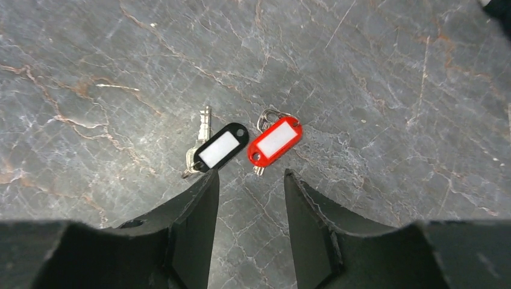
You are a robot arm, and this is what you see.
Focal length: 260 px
- remaining stroke from the fingertips to the red key seen at [281, 136]: 2 inches
- left or right from the fingertips to the silver key seen at [205, 132]: Left
- fingers to the silver key seen at [205, 132] forward along the tool axis: 2 inches
- the red key seen at [281, 136] left-right relation to gripper: Right
